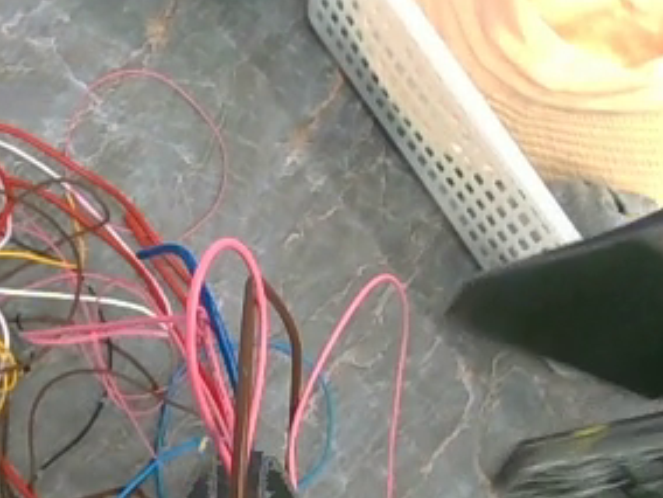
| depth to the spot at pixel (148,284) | 458 millimeters. |
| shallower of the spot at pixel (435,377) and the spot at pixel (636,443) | The spot at pixel (636,443). |
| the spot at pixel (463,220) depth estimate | 538 millimeters. |
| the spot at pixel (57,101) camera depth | 482 millimeters. |
